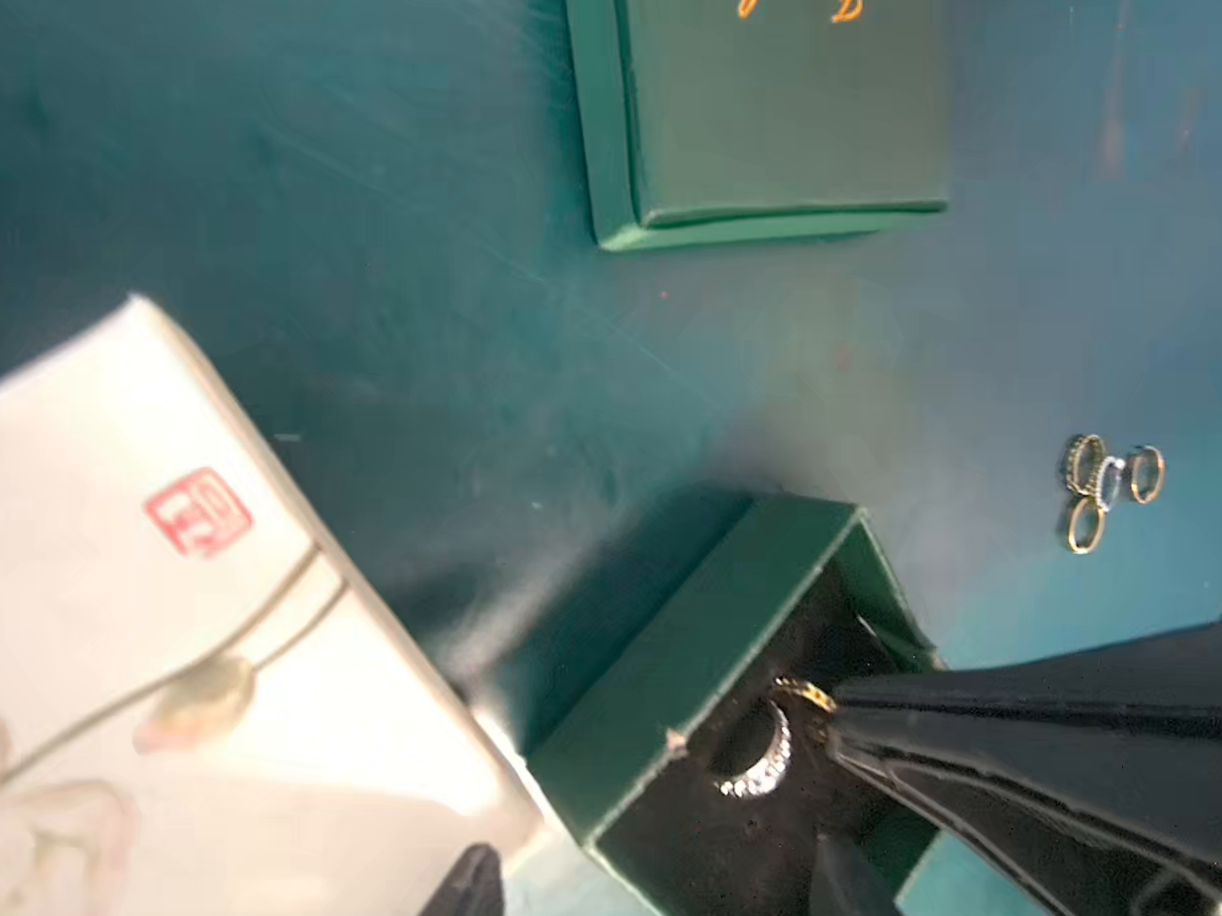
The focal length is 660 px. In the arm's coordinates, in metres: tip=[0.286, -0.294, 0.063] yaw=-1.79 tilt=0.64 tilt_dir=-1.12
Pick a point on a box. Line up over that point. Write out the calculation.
Box: at (626, 738)
Where the gripper would land: (540, 703)
Offset right in the image ≈ 0.011 m
Offset up in the image ≈ -0.002 m
Image right, in the arm's axes = (cos(yaw), sin(yaw)) = (cos(-1.79), sin(-1.79)) = (-0.217, -0.976)
Image up, in the arm's axes = (-sin(yaw), cos(yaw)) = (0.976, -0.217)
Move = offset right × image right + offset up × image up = 0.011 × (-0.217, -0.976) + (-0.002) × (0.976, -0.217) = (-0.004, -0.010) m
New position = tip + move = (0.286, -0.294) + (-0.004, -0.010) = (0.282, -0.304) m
Length of the move = √((-0.004)² + (-0.010)²) = 0.011 m
Lined up already (within 0.02 m)? 0.011 < 0.02, so yes
